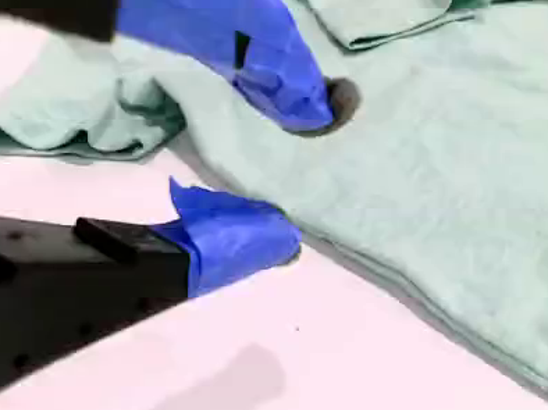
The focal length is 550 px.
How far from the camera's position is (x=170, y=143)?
0.195 metres

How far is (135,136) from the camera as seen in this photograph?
0.194m

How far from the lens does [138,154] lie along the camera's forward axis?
19.2cm

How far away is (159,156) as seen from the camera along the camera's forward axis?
7.52 inches

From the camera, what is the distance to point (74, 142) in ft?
0.664
